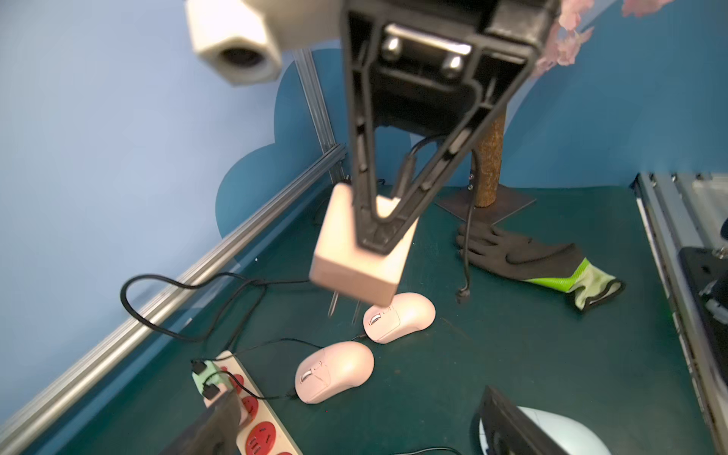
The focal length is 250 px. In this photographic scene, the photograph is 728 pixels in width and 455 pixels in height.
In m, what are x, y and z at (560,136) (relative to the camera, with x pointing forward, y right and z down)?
(0.490, 0.387, -0.199)

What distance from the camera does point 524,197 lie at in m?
0.523

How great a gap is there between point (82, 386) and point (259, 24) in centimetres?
49.9

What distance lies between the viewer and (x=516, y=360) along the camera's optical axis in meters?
0.313

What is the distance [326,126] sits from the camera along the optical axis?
2.317 ft

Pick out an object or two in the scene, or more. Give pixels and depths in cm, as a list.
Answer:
- pink charger (354, 267): 11.1 cm
- beige power strip (252, 430): 29.1 cm
- pink mice (334, 370): 31.4 cm

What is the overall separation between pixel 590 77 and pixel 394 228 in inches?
21.93

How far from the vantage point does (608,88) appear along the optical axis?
1.411 ft

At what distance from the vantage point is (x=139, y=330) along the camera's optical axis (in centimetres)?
40.2

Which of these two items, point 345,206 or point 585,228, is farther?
point 585,228

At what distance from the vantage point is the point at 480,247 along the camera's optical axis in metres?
0.431

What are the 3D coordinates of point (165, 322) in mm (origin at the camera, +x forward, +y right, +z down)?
(450, -343, 125)

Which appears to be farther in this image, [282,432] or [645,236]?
[645,236]

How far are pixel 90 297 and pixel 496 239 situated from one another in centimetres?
64.4

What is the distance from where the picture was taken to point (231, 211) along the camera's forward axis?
21.29 inches

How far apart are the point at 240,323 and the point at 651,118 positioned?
0.784m

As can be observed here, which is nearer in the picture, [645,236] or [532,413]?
[532,413]

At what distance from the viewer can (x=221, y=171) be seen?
511 mm
